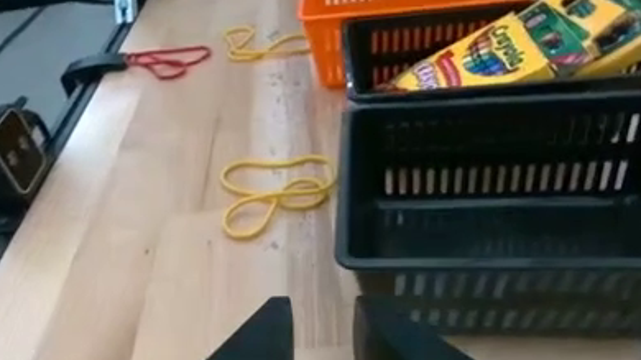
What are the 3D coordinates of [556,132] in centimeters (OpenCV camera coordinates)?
(11.1, -2.2, 26.7)

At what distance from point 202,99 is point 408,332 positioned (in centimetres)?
35.7

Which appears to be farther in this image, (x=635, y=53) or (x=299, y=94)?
(x=299, y=94)

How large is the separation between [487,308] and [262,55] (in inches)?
13.14

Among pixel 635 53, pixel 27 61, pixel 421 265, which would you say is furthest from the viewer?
pixel 27 61

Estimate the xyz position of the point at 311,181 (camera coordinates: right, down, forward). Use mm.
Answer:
(-6, 1, 312)

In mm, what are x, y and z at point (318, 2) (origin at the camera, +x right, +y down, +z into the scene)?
(-4, -148, 460)

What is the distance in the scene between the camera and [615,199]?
10.91 inches

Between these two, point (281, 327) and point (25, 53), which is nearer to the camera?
point (281, 327)

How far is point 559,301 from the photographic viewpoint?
0.193m

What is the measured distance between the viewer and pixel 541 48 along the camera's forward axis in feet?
1.013

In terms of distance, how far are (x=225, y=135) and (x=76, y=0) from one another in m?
0.442

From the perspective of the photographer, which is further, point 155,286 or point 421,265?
point 155,286

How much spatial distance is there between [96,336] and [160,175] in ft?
0.419

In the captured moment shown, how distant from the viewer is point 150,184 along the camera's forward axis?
1.068 ft

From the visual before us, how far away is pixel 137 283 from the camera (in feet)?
0.840

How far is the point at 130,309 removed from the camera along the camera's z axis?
0.793ft

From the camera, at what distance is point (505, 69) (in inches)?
11.67

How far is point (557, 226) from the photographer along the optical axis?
267mm

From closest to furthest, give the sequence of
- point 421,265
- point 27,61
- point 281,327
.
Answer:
point 281,327 < point 421,265 < point 27,61

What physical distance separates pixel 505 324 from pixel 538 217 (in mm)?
84

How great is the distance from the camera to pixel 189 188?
1.047ft

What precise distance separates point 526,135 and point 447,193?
0.152 feet
